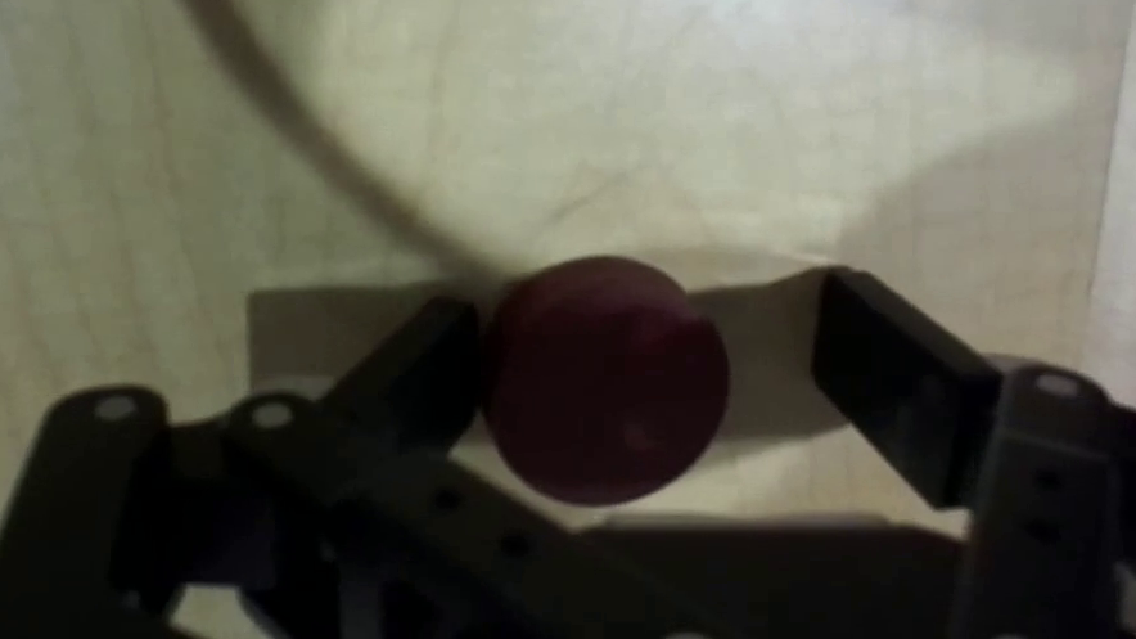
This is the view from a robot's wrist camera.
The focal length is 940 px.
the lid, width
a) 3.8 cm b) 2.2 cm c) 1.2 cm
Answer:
a) 3.8 cm
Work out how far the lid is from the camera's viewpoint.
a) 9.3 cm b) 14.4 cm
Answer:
b) 14.4 cm
